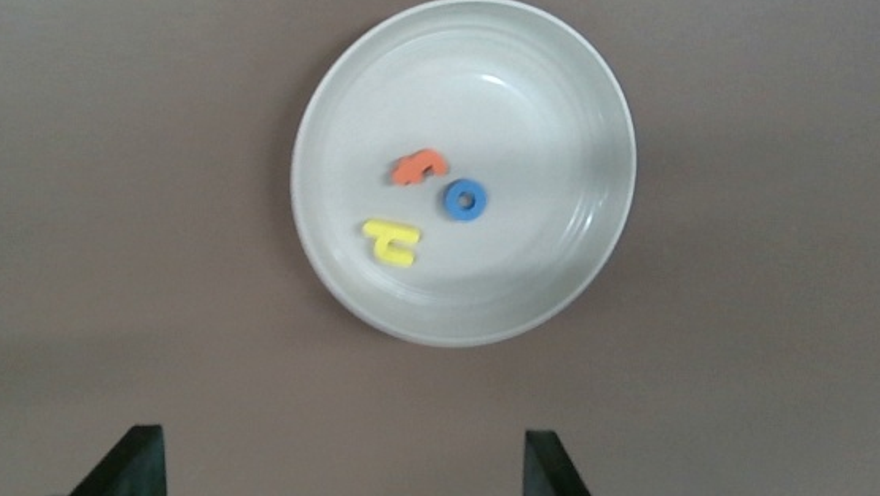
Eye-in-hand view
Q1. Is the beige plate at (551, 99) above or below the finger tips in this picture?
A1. above

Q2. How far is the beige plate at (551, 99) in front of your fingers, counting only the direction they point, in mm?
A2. 207

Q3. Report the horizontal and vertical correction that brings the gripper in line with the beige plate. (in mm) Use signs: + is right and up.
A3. [107, 107]

